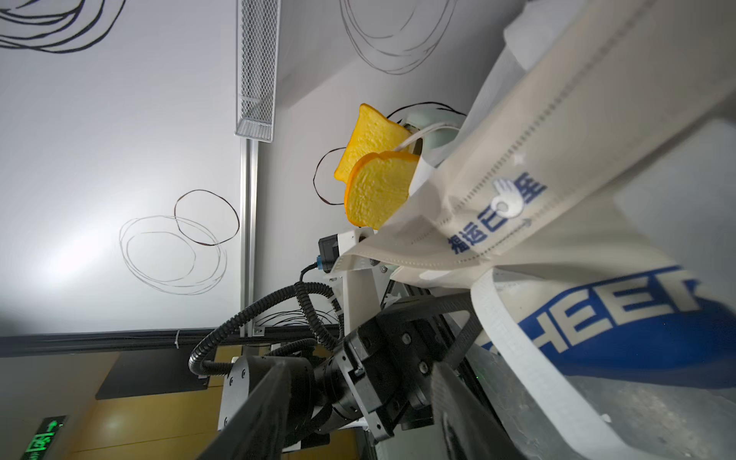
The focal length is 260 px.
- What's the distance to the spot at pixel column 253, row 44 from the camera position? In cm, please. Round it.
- 36 cm
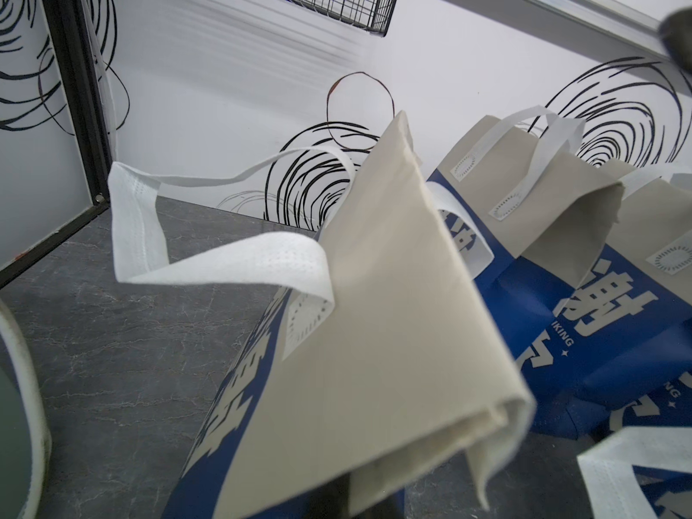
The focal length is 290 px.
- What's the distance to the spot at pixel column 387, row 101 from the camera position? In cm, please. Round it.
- 50 cm
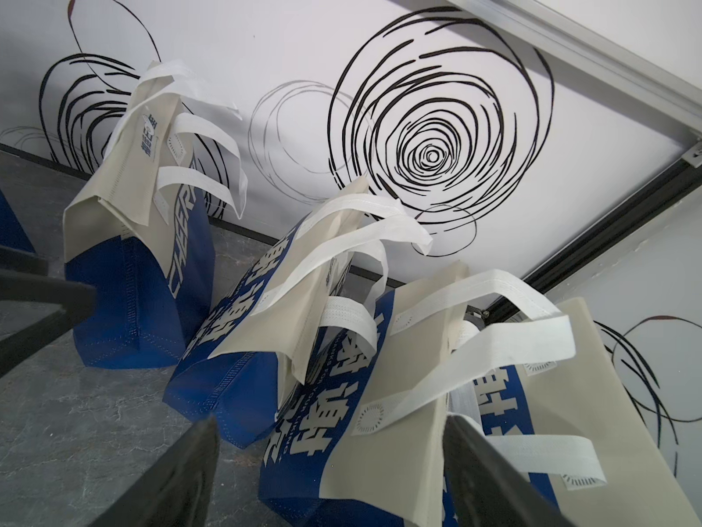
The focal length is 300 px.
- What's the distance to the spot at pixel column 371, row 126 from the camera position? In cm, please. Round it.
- 45 cm
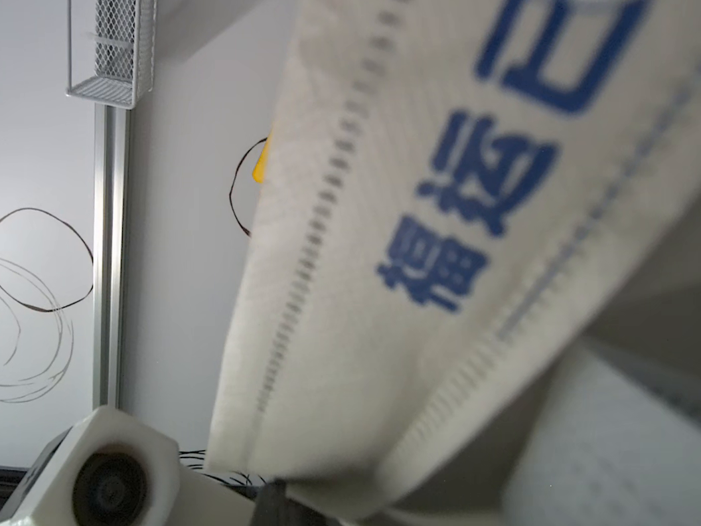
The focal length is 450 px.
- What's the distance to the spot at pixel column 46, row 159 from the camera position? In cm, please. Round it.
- 41 cm
